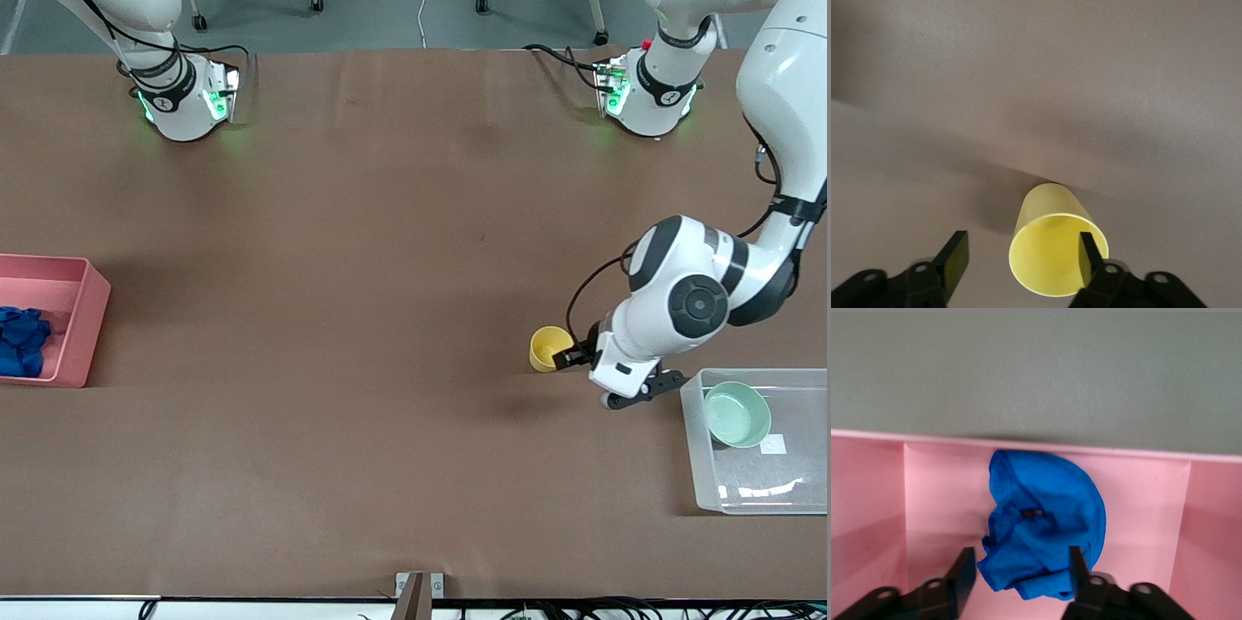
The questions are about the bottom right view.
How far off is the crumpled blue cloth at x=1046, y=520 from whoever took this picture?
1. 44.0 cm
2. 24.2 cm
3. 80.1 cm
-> 2
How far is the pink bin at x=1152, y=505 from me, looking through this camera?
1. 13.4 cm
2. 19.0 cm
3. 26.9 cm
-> 3
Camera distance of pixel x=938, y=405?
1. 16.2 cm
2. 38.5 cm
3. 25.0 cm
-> 3
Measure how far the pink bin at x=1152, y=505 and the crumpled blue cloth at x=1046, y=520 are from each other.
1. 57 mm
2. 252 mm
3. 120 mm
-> 3
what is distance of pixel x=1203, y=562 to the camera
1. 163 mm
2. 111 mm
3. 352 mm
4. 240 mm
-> 4
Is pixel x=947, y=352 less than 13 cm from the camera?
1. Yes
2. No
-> 2
